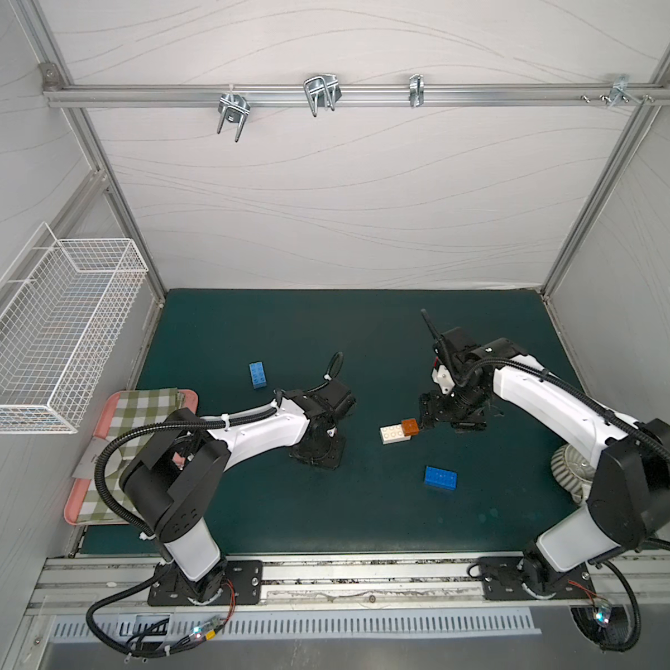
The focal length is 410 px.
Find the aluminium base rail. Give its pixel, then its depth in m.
(374, 579), 0.763 m
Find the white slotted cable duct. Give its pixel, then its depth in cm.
(502, 620), 71.8 cm
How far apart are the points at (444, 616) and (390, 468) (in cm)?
27.8
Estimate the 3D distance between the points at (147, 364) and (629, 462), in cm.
103.2
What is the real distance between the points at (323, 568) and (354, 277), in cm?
75.4
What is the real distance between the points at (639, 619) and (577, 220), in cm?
88.5
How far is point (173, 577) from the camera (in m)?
0.749
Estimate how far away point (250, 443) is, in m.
0.528
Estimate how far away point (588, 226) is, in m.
1.075
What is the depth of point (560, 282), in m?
1.224
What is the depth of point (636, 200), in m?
0.928
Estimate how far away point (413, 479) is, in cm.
88.2
